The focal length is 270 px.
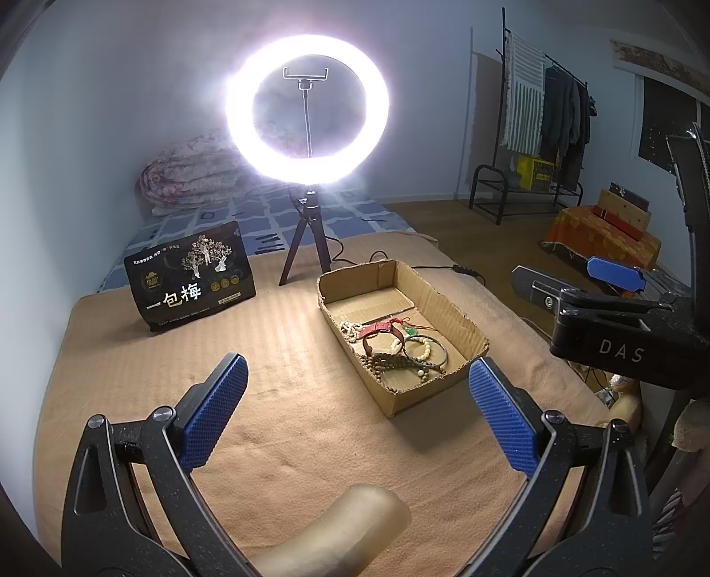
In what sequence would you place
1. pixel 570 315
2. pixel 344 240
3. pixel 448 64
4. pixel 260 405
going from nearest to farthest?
pixel 570 315 < pixel 260 405 < pixel 344 240 < pixel 448 64

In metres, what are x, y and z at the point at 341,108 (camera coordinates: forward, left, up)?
(0.388, 0.023, 0.284)

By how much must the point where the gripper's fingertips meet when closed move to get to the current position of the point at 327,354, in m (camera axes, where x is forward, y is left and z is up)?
(0.282, 0.044, -0.081)

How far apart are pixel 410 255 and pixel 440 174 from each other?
1.671 meters

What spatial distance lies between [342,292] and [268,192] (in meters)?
0.854

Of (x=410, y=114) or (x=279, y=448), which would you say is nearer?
(x=279, y=448)

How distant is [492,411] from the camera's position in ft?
0.277

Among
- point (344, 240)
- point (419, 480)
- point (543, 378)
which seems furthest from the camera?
point (344, 240)

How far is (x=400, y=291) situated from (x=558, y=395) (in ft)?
1.190

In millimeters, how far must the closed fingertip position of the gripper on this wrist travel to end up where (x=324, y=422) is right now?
239

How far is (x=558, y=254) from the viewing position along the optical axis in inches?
55.04

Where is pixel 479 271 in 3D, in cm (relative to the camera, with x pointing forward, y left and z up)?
(126.3, -61.7, 4.1)

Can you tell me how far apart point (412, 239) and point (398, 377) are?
48.5cm

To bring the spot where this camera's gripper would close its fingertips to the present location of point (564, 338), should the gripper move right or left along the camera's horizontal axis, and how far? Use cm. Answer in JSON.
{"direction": "right", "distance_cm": 8.1}

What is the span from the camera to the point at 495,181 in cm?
186.6

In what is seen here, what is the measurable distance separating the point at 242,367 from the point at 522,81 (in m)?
2.306

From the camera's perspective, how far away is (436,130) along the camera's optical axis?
1.814m

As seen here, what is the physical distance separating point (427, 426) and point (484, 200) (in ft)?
7.662

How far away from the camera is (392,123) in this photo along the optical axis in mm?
1683

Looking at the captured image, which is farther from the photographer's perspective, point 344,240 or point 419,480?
point 344,240

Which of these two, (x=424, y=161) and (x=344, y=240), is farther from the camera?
(x=424, y=161)

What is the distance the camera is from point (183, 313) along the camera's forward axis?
1.426ft

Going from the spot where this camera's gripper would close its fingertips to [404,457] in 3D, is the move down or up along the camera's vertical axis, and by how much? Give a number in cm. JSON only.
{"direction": "down", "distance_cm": 17.8}

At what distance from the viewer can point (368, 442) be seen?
11.52 inches

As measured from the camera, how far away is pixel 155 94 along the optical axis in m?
0.944

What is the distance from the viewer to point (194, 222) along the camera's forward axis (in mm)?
894

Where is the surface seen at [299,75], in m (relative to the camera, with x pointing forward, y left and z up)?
(0.331, 0.087, 0.317)
